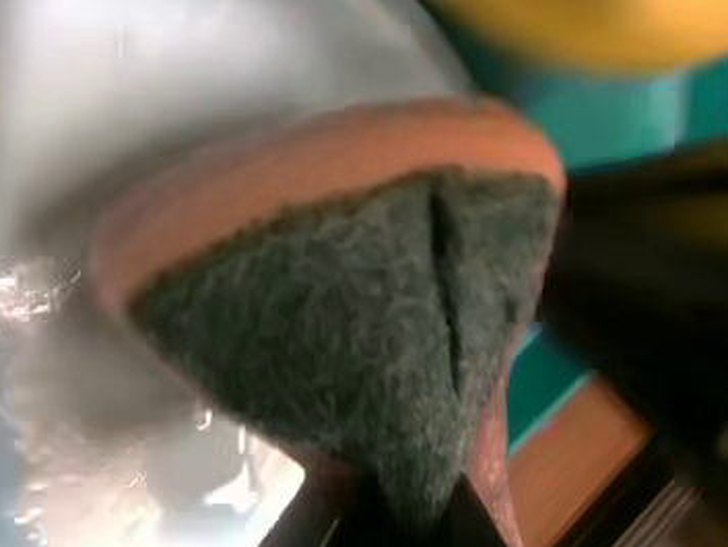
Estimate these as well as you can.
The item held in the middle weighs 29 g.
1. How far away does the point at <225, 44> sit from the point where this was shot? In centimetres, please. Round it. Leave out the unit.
10
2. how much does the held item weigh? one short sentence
The held item weighs 29 g.
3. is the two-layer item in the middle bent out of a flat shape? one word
Yes
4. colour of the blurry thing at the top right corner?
Yellow-orange
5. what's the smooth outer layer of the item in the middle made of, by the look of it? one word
Foam
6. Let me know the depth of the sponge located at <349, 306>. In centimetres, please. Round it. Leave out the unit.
8
